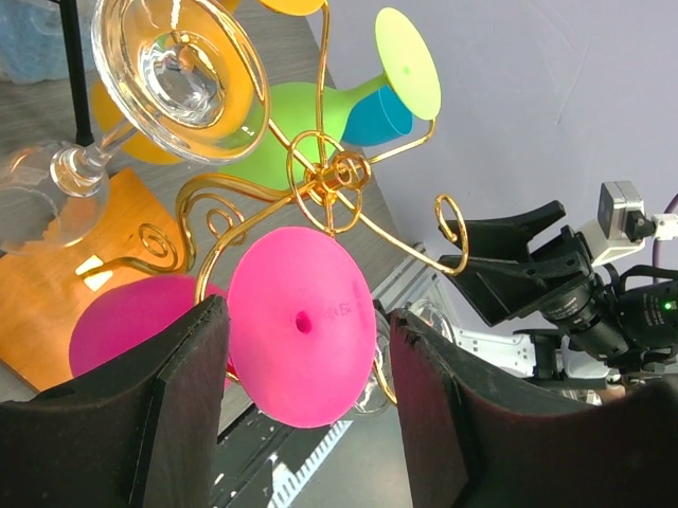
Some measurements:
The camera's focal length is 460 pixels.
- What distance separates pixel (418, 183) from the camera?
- Estimated at 86.0 cm.
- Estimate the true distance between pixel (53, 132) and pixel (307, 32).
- roughly 50.3 cm
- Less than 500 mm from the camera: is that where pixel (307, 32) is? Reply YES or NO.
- NO
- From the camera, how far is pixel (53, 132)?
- The depth is 44.5 cm.
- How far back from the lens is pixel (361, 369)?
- About 18.8 cm from the camera.
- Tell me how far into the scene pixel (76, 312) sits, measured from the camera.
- Its depth is about 41.0 cm.
